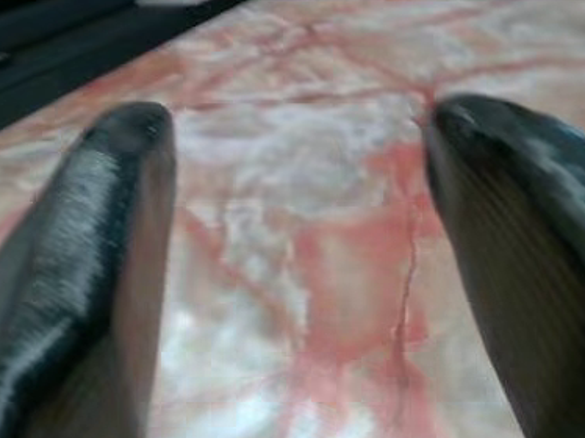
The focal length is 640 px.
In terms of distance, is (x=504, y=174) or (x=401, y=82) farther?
(x=401, y=82)

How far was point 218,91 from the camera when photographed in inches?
22.56

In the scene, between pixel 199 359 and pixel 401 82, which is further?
pixel 401 82

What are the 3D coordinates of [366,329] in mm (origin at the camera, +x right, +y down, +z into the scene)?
(33, 49, 299)

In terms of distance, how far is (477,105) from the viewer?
0.087 m

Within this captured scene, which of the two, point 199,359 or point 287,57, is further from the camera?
point 287,57

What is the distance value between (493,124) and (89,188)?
0.162 feet

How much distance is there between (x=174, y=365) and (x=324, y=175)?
0.178m

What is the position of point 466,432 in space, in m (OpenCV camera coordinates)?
(0.064, 0.078, 0.250)

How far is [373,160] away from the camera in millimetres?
433

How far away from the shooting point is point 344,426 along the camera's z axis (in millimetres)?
256

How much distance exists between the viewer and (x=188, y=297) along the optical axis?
328 mm

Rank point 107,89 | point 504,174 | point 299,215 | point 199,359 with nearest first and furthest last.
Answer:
point 504,174
point 199,359
point 299,215
point 107,89

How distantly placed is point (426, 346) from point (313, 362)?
49 mm

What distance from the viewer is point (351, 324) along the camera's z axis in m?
0.302

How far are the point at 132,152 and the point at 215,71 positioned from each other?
0.569 metres

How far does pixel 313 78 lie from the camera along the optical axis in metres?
0.571

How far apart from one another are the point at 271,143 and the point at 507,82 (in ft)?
0.655

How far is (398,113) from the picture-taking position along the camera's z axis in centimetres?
49.1

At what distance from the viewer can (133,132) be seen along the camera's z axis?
7.7 centimetres

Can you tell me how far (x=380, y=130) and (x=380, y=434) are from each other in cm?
26.3

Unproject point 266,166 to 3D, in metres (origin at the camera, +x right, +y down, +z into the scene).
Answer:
(-0.019, -0.037, 0.440)

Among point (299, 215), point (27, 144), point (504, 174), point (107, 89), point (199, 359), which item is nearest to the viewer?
point (504, 174)
